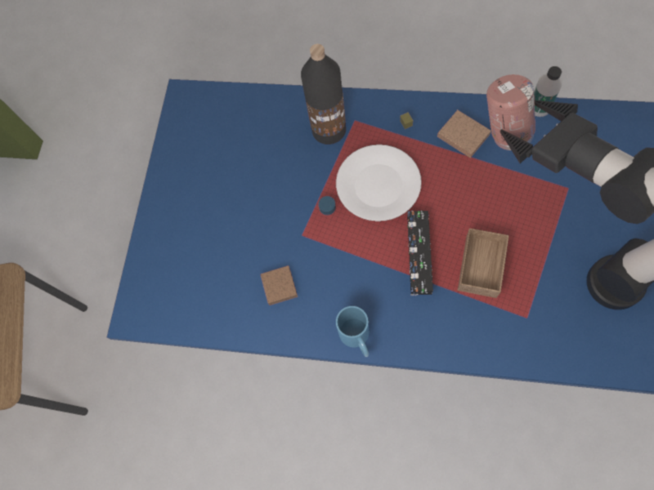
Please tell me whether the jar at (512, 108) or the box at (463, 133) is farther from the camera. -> box
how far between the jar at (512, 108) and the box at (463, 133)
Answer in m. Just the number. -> 0.34
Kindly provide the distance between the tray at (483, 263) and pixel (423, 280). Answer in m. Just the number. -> 0.15
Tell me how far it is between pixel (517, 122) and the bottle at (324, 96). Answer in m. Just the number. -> 0.42
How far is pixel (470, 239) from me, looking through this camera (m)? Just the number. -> 1.39
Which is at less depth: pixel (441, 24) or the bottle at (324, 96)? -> bottle at (324, 96)
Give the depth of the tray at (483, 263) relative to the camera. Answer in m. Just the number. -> 1.37
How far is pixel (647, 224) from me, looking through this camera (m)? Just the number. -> 1.38
